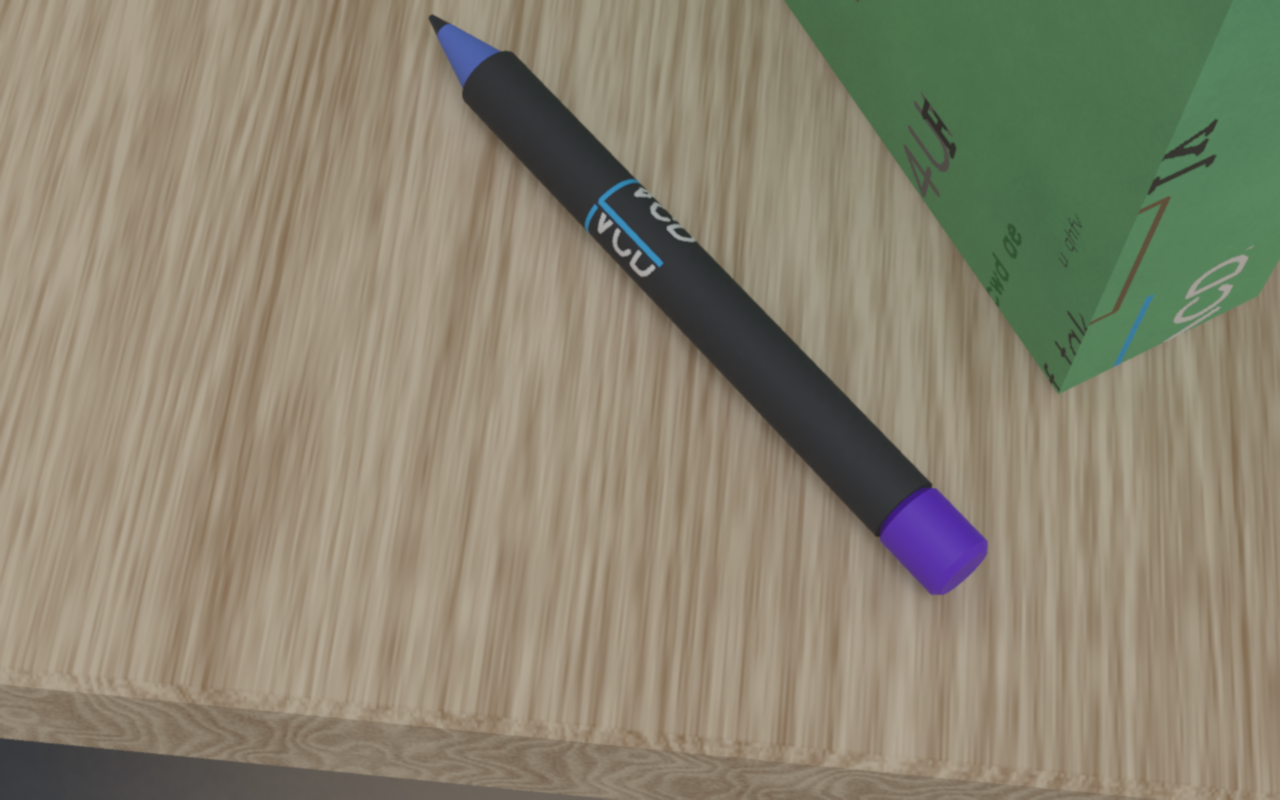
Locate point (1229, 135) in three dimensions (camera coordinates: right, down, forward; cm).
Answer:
(6.9, -3.1, 23.6)

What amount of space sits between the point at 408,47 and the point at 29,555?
0.097 m

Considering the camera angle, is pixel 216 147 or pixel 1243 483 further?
pixel 216 147

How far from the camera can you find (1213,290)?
28.1 centimetres

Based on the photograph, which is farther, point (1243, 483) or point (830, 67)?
point (830, 67)

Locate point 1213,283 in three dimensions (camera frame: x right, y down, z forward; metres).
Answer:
(0.079, -0.016, 0.279)

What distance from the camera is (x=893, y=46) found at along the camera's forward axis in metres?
0.287

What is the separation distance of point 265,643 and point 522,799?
801 millimetres

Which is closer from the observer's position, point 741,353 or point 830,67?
point 741,353

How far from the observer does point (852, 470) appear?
0.271 meters

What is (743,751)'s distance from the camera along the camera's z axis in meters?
0.264

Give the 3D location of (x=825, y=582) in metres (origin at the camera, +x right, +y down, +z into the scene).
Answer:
(0.025, 0.025, 0.273)

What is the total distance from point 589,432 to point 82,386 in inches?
2.84

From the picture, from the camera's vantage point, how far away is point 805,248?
0.297m

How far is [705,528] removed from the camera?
0.277m

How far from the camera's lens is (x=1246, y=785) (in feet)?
0.858

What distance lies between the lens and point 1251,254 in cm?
27.7

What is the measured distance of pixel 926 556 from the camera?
0.266 metres

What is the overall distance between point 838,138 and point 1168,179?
7.6cm

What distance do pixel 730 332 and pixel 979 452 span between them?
0.128ft

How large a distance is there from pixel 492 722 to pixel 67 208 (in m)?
0.102
